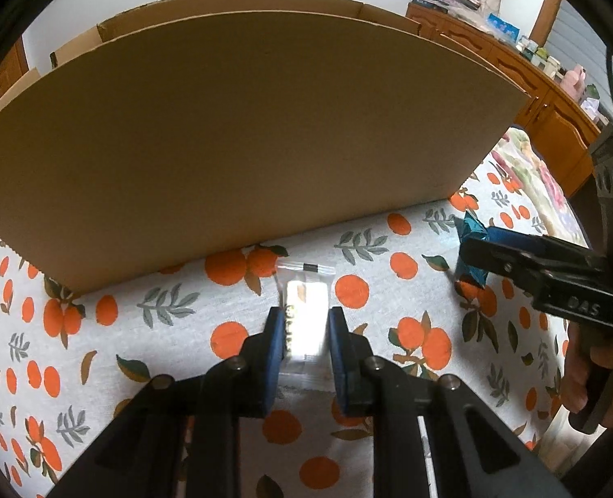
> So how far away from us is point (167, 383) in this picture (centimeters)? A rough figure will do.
6 cm
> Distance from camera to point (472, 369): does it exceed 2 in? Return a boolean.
True
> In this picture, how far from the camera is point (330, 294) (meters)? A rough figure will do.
0.13 m
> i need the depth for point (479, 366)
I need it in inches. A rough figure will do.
5 in
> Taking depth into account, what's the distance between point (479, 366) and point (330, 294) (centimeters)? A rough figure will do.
12 cm
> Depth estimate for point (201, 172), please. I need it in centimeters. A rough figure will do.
8 cm
